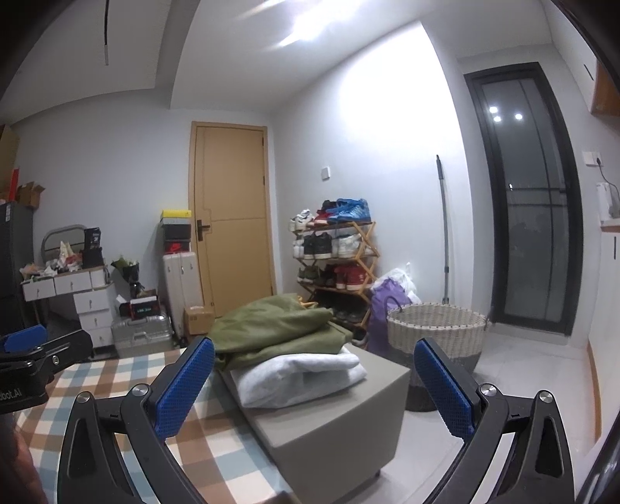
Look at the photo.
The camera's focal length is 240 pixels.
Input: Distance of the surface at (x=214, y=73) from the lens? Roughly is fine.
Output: Estimated at 1.39m.
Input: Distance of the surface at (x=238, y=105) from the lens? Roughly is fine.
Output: Estimated at 2.02m.
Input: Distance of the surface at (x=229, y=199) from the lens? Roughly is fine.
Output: Estimated at 2.21m.
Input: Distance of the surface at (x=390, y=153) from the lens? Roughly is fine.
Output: Estimated at 1.29m.
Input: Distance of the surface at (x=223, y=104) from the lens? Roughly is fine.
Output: Estimated at 1.94m.
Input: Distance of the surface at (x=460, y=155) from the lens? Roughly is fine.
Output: Estimated at 0.99m.
